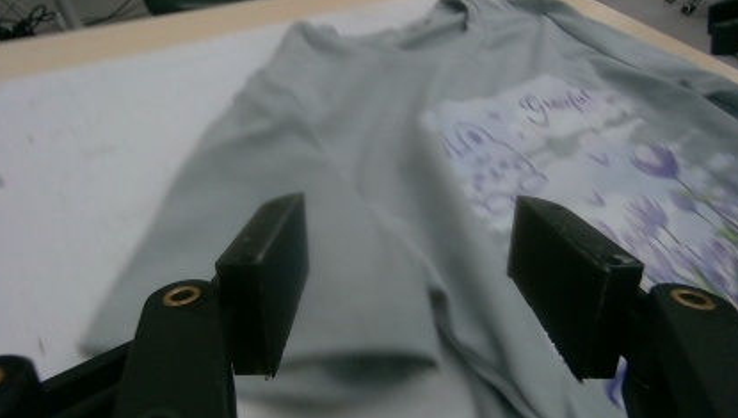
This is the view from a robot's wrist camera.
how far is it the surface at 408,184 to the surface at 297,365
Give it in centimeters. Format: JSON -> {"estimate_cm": 11.9}
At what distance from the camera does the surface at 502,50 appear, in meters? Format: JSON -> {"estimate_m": 0.348}
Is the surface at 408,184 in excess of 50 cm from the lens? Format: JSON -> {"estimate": false}
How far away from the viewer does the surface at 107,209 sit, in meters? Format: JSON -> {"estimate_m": 0.196}
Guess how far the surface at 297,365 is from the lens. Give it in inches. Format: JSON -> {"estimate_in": 6.2}
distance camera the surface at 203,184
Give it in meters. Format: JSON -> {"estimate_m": 0.212}
